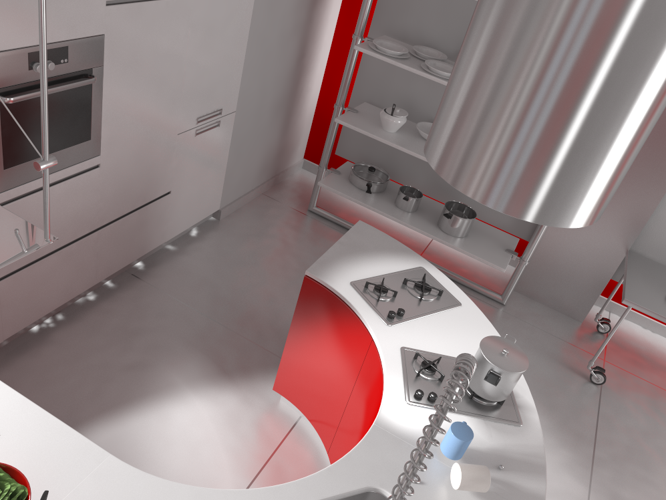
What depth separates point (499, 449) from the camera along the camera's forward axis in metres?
2.06

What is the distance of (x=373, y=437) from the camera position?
6.46ft

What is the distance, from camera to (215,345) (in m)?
3.35

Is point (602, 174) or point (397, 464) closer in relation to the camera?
point (602, 174)

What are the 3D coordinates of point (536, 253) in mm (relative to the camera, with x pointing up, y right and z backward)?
(-27, 1516, -4402)

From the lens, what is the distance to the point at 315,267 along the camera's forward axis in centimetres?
268

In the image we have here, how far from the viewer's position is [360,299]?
2566 millimetres

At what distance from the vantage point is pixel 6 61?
2.23 m

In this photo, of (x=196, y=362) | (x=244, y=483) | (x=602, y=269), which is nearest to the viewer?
(x=244, y=483)

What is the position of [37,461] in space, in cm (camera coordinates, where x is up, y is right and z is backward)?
(-58, -81, -162)

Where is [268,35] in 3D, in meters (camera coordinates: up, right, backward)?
(1.39, -0.42, -3.86)

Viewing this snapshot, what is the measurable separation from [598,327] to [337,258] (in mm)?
2605

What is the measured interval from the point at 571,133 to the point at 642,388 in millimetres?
3038

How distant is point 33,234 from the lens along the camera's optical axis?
1221mm

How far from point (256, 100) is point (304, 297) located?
192 cm

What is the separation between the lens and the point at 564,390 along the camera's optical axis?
3.79 meters

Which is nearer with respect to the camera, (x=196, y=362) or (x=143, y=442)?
(x=143, y=442)

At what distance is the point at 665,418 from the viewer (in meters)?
3.81

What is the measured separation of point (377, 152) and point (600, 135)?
311 centimetres

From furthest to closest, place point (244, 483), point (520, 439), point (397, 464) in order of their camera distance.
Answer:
point (244, 483) > point (520, 439) > point (397, 464)

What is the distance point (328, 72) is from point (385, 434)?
11.9 ft

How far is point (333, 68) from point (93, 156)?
2547mm
